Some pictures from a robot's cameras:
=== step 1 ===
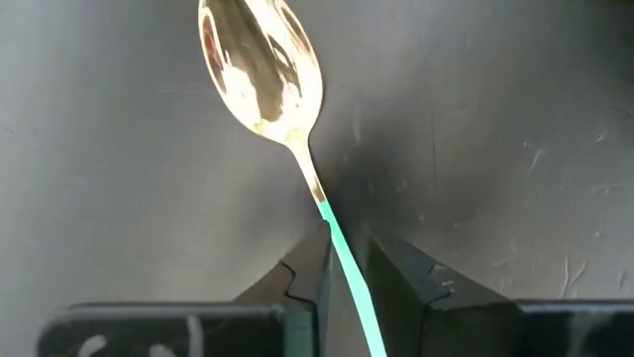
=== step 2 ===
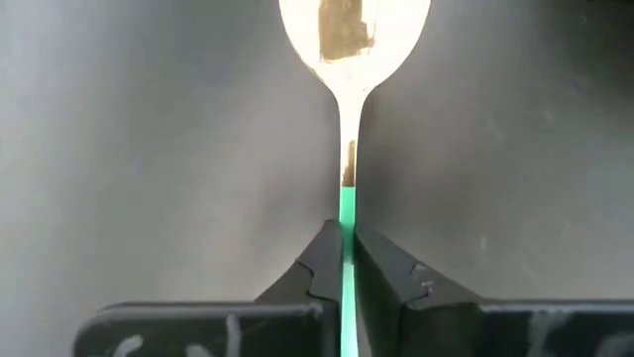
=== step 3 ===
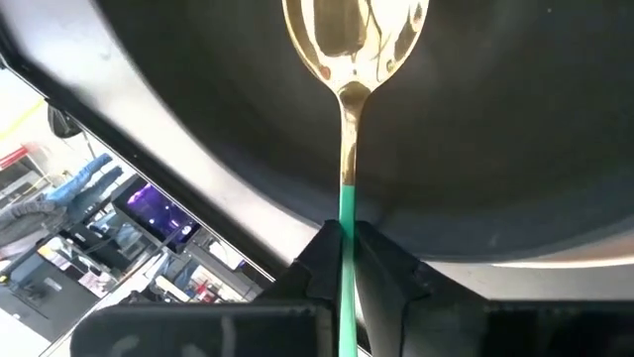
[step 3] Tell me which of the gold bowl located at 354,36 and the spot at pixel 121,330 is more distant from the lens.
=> My answer is the gold bowl located at 354,36.
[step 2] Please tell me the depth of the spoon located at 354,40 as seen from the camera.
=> That's 3.5 inches.
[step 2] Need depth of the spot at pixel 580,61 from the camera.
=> Close to 6.3 inches.
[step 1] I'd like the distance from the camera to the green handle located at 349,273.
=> Roughly 5.8 inches from the viewpoint.
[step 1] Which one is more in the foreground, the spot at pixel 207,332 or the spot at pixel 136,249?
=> The spot at pixel 207,332 is the nearer one.
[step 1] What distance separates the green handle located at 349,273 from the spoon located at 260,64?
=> It comes to 4.0 inches.
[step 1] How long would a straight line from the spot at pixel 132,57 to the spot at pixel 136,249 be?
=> About 3.7 inches.
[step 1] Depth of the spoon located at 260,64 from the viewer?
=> 5.5 inches, roughly.
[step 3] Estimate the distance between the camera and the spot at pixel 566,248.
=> Roughly 2.6 inches.
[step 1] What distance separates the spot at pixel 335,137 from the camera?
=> Roughly 5.7 inches from the viewpoint.
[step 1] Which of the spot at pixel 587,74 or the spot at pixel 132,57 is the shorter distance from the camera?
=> That's the spot at pixel 587,74.
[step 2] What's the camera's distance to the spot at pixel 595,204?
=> It's roughly 6.4 inches from the lens.
